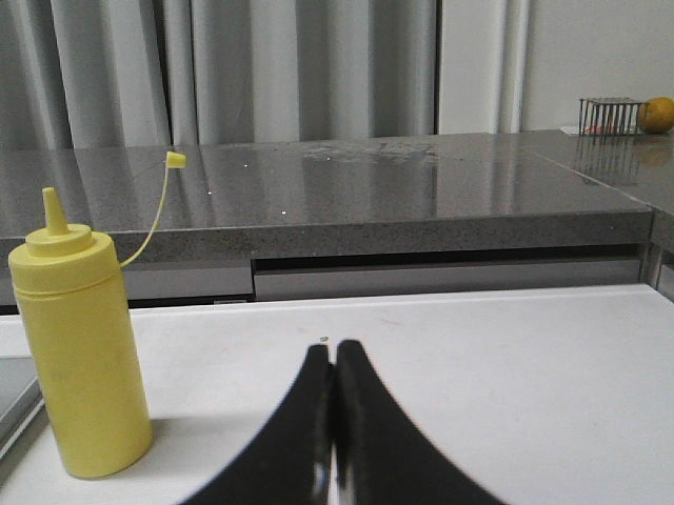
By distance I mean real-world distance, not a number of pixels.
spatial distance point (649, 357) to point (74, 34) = 1166 mm
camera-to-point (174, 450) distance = 389 mm
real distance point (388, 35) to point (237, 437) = 964 mm
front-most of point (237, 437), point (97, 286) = point (97, 286)
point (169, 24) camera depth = 1082 mm
